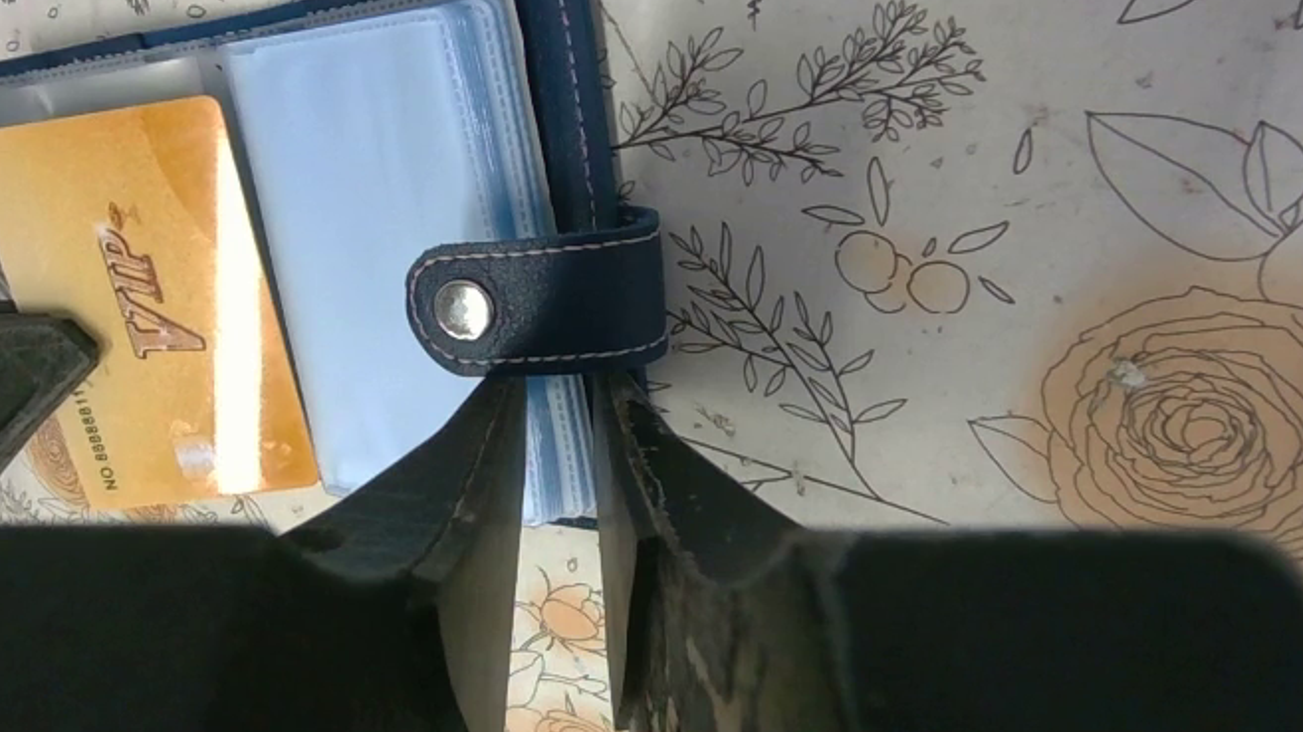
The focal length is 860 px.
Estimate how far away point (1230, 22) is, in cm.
9.8
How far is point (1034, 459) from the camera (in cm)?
12.3
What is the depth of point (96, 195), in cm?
16.7
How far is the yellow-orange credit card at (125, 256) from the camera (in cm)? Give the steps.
Real span ≈ 8.4 cm
Opposite edges: (87, 116), (192, 499)
Span in pixels = sqrt((192 - 87)^2 + (499 - 116)^2) = 397 px
Distance from the camera = focal length * real span / span in pixels = 860 * 8.4 / 397 = 18.2 cm
